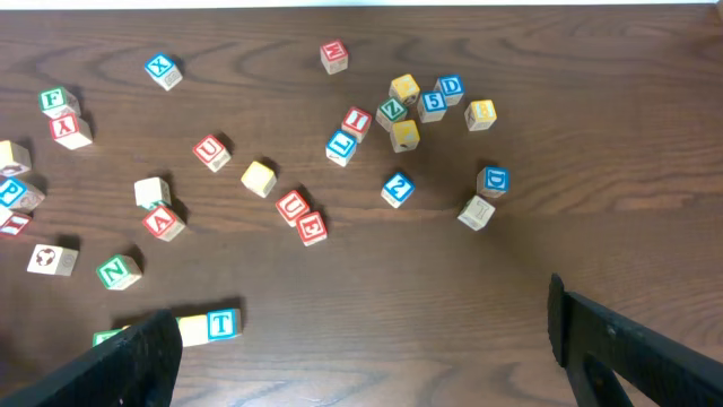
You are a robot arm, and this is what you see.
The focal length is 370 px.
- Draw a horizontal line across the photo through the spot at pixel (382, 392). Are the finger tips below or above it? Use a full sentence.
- In the photo, the finger tips are above the spot at pixel (382, 392).
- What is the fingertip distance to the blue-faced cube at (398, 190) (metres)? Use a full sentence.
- The blue-faced cube at (398, 190) lies roughly 0.372 m from the fingertips.
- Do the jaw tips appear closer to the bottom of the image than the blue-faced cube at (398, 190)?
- Yes.
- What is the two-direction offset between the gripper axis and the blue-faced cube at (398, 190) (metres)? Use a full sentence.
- The in-plane displacement from the gripper axis to the blue-faced cube at (398, 190) amounts to 0.048 m to the right and 0.107 m down.
